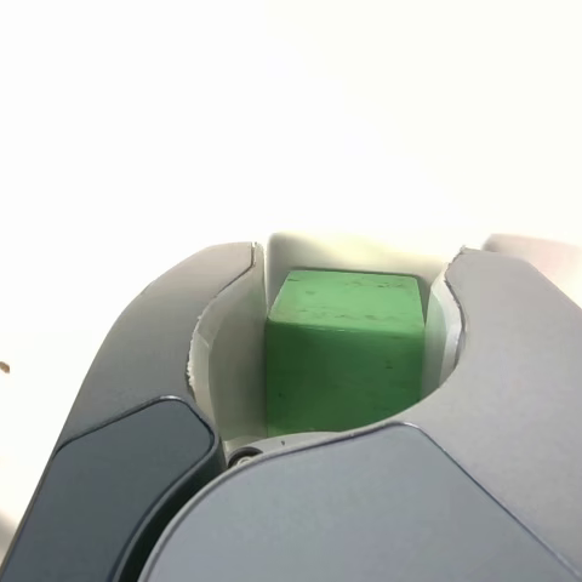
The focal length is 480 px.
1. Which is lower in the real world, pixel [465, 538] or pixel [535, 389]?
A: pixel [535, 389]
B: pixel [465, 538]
A
